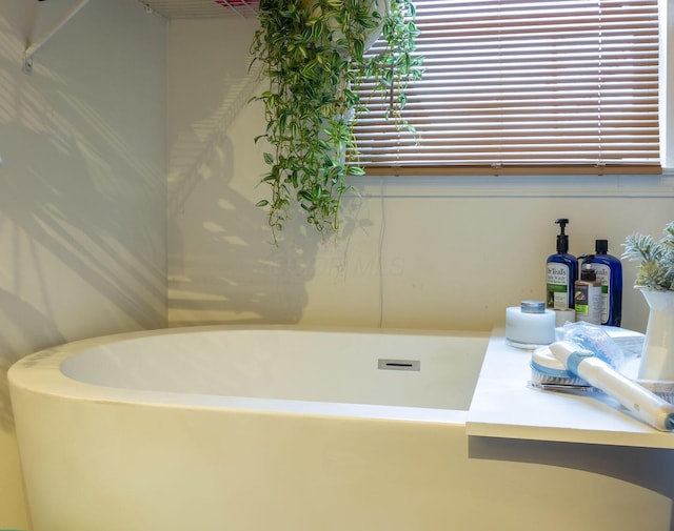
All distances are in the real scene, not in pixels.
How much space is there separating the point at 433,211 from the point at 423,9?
61cm

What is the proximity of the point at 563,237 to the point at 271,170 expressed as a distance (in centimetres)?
92

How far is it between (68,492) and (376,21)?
1326 mm

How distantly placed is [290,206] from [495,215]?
64 centimetres

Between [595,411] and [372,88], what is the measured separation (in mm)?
1320

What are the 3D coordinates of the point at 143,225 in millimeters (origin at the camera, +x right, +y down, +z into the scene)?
(-616, -128, 2176)

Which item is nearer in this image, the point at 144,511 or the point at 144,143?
the point at 144,511

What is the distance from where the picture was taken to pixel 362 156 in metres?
2.10

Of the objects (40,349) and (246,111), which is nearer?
(40,349)

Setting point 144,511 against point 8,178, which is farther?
point 8,178

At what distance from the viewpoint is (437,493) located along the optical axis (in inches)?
42.3

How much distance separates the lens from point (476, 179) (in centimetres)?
204

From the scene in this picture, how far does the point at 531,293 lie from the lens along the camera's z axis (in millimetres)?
2037

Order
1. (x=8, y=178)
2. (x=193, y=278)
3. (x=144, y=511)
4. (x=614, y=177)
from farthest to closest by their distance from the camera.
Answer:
(x=193, y=278) → (x=614, y=177) → (x=8, y=178) → (x=144, y=511)

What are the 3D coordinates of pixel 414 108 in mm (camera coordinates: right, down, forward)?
(235, -476, 2070)

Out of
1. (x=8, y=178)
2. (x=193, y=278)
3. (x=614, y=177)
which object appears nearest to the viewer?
(x=8, y=178)

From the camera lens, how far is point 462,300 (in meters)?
2.09

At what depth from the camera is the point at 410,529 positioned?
1088 mm

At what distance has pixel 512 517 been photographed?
1.06 meters

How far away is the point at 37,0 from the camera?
5.53ft

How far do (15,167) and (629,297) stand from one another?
166 centimetres

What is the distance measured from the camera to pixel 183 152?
2.29 metres

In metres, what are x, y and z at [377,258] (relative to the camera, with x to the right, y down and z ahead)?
(0.13, -0.02, 2.14)
